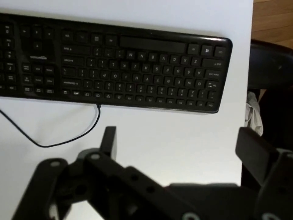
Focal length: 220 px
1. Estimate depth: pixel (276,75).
It's 0.508 m away.
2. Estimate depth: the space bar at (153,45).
It's 0.379 m away.
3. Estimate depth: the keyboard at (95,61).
It's 0.378 m away.
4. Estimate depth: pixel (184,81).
It's 0.406 m away.
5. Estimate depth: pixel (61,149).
It's 0.459 m away.
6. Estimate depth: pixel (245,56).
It's 0.418 m away.
